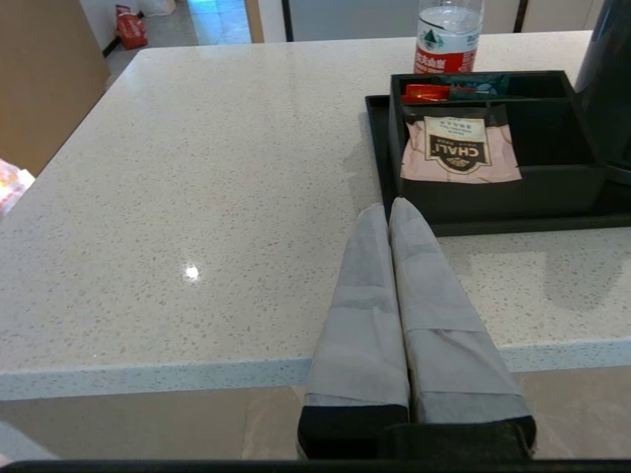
### Checking: how far is the point at (x=128, y=297) from the tray located at (x=584, y=223) in cm? Return JSON.
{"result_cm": 38}

### Checking: how far is the point at (x=623, y=274) from the point at (x=45, y=64) in cm? Return JSON.
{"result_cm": 221}

### Checking: how far is the point at (x=77, y=180) from the point at (x=308, y=179) in cm? Return JSON.
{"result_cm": 24}

